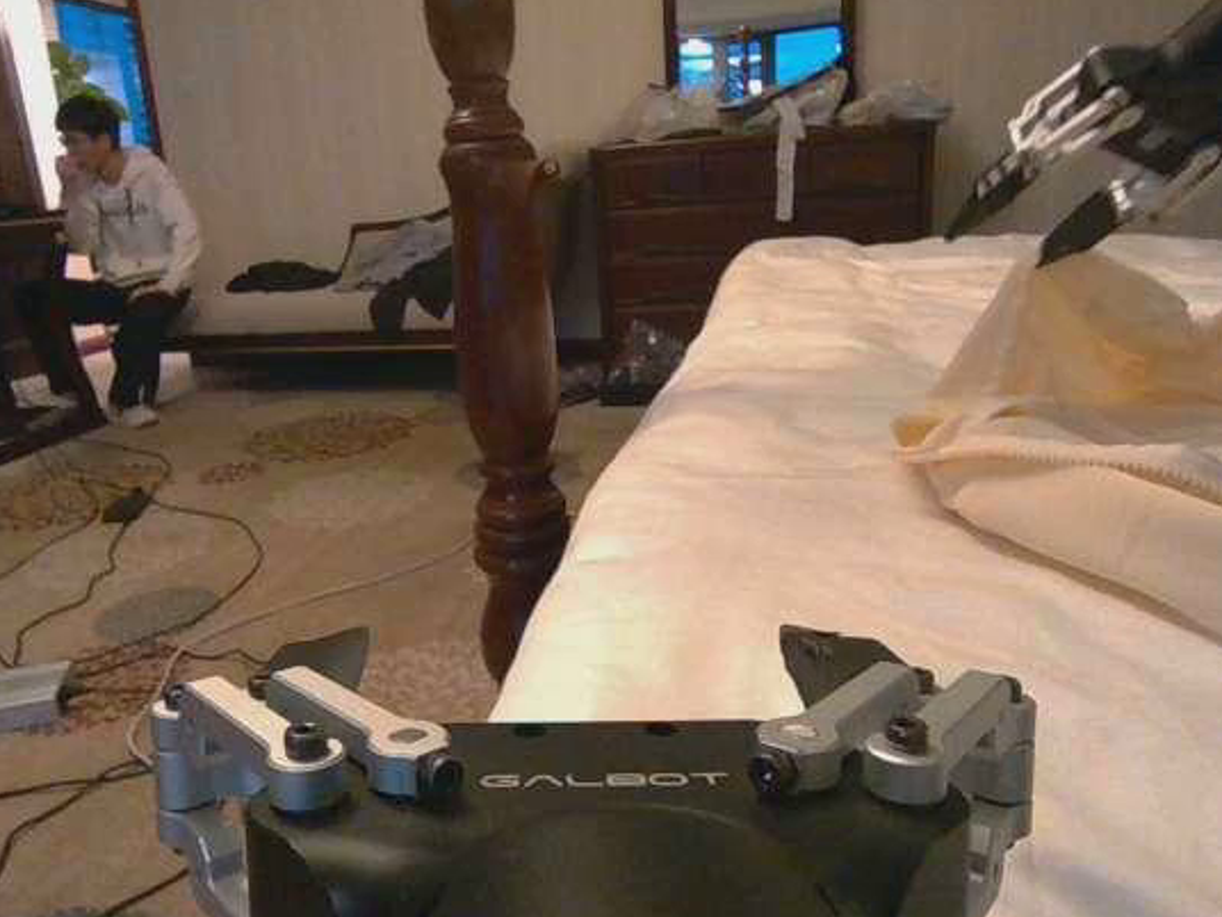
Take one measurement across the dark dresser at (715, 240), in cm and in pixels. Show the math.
Real size ≈ 114.2 cm
Endpoints: (600, 250), (927, 223)
Apparent size = √((927 - 600)² + (250 - 223)²) = 328 px
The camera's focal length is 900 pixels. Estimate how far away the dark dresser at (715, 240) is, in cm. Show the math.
Distance from the camera = focal length · real size / apparent size = 900 · 114.2 / 328 = 313.4 cm
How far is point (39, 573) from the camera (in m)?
2.09
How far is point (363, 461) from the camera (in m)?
2.79
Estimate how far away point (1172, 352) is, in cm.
45.5
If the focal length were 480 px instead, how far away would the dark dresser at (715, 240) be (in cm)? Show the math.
Distance from the camera = focal length · real size / apparent size = 480 · 114.2 / 328 = 167.1 cm
